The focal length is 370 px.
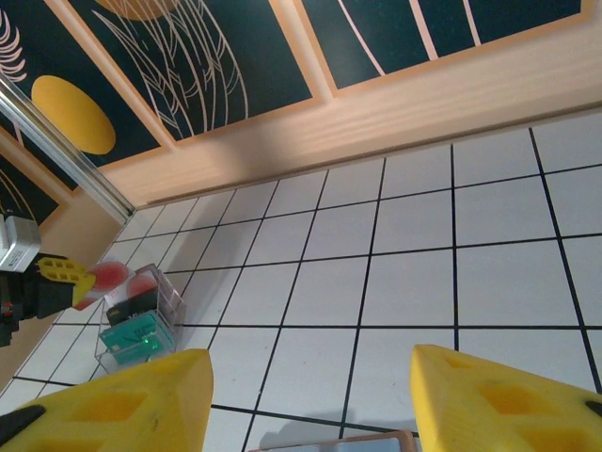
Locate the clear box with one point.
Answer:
(141, 326)

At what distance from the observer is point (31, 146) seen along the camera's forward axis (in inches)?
30.50

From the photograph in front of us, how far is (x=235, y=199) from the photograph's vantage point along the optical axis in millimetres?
708

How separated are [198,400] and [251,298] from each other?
42.7 cm

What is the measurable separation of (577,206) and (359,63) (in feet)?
1.091

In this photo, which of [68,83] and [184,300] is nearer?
[184,300]

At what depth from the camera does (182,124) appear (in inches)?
27.54

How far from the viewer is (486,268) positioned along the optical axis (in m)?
0.384

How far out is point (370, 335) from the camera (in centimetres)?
39.0

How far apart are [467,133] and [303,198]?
0.271 meters

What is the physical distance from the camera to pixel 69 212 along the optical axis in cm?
82.5

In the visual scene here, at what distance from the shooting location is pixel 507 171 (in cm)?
46.0

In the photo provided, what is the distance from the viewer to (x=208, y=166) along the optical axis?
2.499 ft

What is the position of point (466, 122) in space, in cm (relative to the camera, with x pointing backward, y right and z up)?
(-55.3, 24.8, 16.0)

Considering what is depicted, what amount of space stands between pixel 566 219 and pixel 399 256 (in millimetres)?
175

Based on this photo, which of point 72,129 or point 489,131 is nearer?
point 489,131

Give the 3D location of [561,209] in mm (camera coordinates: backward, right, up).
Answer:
(-392, 277, 22)
